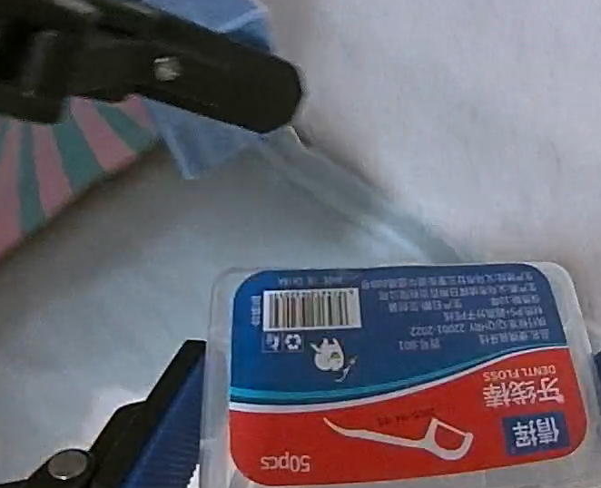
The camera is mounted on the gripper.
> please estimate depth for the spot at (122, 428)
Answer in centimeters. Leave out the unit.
9
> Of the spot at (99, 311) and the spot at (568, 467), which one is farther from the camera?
spot at (99, 311)
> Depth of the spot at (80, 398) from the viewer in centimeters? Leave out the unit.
24
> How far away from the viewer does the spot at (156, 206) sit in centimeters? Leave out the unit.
31
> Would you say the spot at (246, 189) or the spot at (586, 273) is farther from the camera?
spot at (246, 189)
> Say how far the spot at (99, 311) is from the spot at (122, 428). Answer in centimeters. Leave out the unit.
20
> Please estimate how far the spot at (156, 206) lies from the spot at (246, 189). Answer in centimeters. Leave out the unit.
5
